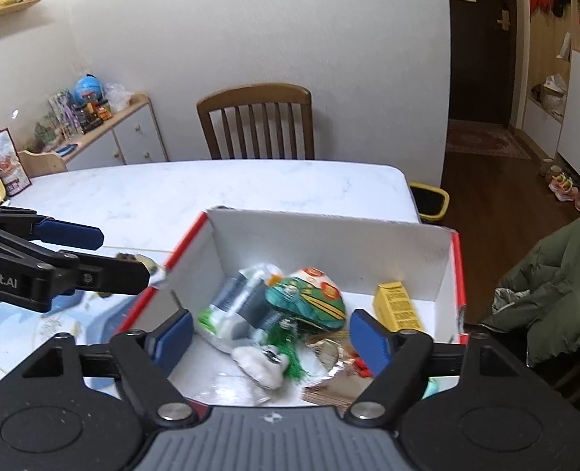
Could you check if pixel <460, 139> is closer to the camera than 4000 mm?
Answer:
Yes.
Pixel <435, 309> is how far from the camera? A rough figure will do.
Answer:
Around 353 mm.
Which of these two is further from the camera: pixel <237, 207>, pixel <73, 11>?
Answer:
Pixel <73, 11>.
